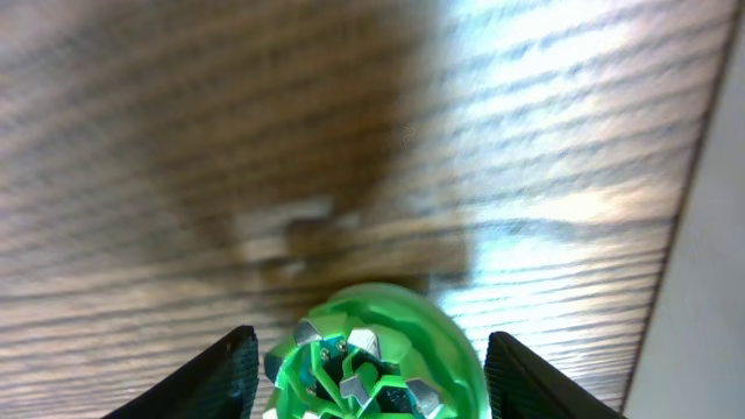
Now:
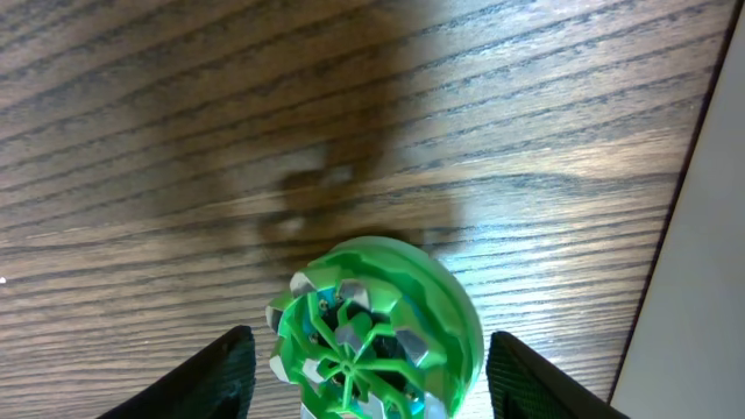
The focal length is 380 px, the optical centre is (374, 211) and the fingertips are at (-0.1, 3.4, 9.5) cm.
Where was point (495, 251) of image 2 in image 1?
[493, 296]
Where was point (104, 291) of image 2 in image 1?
[87, 340]
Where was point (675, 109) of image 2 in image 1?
[664, 159]
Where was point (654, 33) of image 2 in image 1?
[641, 87]
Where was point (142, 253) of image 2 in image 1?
[128, 301]
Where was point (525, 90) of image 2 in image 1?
[516, 141]
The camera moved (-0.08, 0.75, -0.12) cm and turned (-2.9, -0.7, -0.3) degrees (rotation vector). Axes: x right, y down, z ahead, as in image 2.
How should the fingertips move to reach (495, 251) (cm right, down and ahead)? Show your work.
Match in image 1: (493, 296)
Lens distortion: small
Corrected for the turn = (493, 296) rotated by (2.9, 0.7, 0.3) degrees = (497, 277)
Parallax in y = 277 - 251 = 26 px
Pixels from centre = 277 - 211 = 66 px
Depth = (focal length * move down - pixels from centre * move ahead) / parallax = (380 * 0.75 - 66 * (-0.12)) / 26 = (285 - (-7.92)) / 26 = 292.92 / 26 = 11.3 cm
Right of the camera = (x - centre x) * depth / focal length = (495 - 374) * 11.3 / 380 = 3.6 cm
Down from the camera = (y - centre y) * depth / focal length = (251 - 211) * 11.3 / 380 = 1.2 cm
Offset = (right, down, depth) - fingertips = (3.6, 1.2, 11.3) - (-0.1, 3.4, 9.5) = (3.7, -2.2, 1.8) cm
If I closed now, would that point be between the fingertips? no
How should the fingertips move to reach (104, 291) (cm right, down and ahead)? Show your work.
Match in image 1: (87, 340)
Lens distortion: small
Corrected for the turn = (87, 340) rotated by (2.9, 0.7, 0.3) degrees = (98, 316)
Parallax in y = 316 - 291 = 25 px
Pixels from centre = 316 - 211 = 105 px
Depth = (focal length * move down - pixels from centre * move ahead) / parallax = (380 * 0.75 - 105 * (-0.12)) / 25 = (285 - (-12.6)) / 25 = 297.6 / 25 = 11.9 cm
Right of the camera ≈ -8.6 cm
Down from the camera ≈ 2.6 cm
Offset = (right, down, depth) - fingertips = (-8.6, 2.6, 11.9) - (-0.1, 3.4, 9.5) = (-8.5, -0.8, 2.4) cm
If I closed now, would that point be between the fingertips? no
